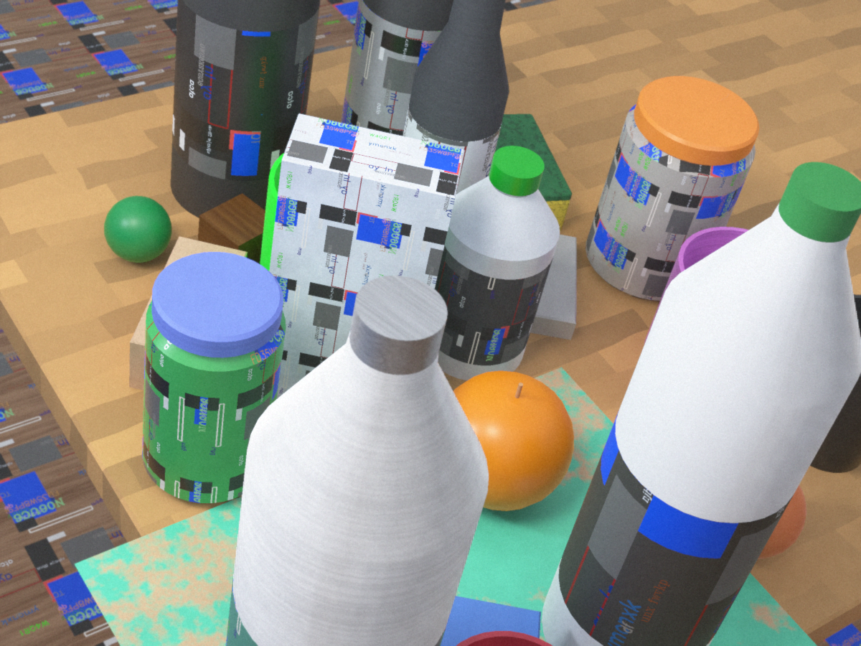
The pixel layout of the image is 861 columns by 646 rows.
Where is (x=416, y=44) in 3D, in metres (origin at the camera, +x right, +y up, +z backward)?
(-0.009, 0.177, -0.863)

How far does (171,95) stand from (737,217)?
0.435 meters

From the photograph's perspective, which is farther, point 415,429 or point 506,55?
point 506,55

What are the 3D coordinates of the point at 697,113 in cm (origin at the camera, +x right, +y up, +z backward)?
(17.1, 13.5, -87.0)

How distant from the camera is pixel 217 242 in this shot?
867 millimetres

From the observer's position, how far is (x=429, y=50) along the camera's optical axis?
832 mm

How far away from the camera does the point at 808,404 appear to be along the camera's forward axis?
21.61 inches

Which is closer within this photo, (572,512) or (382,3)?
(572,512)

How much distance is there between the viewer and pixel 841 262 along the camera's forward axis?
0.537 meters

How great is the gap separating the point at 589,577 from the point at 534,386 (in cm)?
13.0

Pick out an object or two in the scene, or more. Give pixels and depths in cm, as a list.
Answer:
- jar (209, 372): 67.3 cm
- ball (138, 229): 85.1 cm

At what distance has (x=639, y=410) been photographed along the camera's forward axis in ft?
1.960

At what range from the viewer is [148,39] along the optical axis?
8.420 feet

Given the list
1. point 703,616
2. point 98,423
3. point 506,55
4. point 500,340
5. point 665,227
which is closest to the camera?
point 703,616

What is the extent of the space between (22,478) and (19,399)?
0.141 meters

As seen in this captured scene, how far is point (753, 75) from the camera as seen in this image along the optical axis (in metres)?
1.173

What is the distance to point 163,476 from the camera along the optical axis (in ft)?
2.426

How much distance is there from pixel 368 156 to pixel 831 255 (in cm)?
26.5
